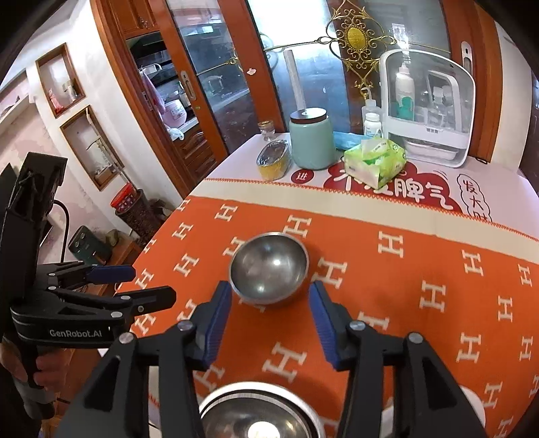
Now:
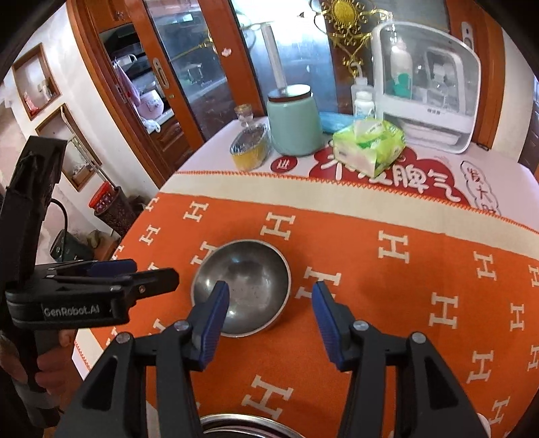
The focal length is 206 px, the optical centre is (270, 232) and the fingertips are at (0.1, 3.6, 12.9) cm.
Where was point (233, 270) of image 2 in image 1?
[262, 256]
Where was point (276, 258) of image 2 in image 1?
[297, 248]
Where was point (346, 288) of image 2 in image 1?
[351, 275]
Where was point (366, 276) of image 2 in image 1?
[367, 266]
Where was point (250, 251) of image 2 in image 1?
[276, 243]
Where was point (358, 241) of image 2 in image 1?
[362, 239]
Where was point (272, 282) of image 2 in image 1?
[293, 266]
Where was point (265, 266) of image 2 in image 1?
[288, 253]
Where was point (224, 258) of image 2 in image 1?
[254, 248]
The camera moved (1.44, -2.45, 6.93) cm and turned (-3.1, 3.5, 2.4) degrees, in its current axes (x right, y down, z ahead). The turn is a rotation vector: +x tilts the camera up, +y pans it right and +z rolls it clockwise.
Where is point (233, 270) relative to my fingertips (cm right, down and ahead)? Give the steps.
Same point in image 1: (262, 256)
Lens distortion: small
With the camera's turn undone = (262, 256) rotated by (3.1, -3.5, -2.4) degrees = (250, 245)
Disparity in y = 245 - 270 = -25 px
Pixels from centre = 245 - 232 = 13 px
Depth = (focal length · move down - pixels from centre · move ahead) / disparity = (206 · (-2.45) - 13 · 6.93) / (-25) = (-504.7 - 90.09) / (-25) = -594.79 / (-25) = 23.8 cm
Right of the camera ≈ -4.4 cm
Down from the camera ≈ 4.5 cm
Offset = (right, down, depth) - fingertips = (-4.4, 4.5, 23.8) - (0.1, 3.6, 12.9) = (-4.5, 0.9, 10.9) cm
Would closing now pinch that exact spot? no
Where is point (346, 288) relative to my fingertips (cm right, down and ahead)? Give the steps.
Same point in image 1: (351, 275)
Lens distortion: too large to triangulate
Depth ≈ 22.9 cm
Right of the camera ≈ 9.2 cm
Down from the camera ≈ 6.8 cm
Offset = (right, down, depth) - fingertips = (9.2, 6.8, 22.9) - (0.1, 3.6, 12.9) = (9.1, 3.2, 10.0) cm
Would closing now pinch that exact spot? no
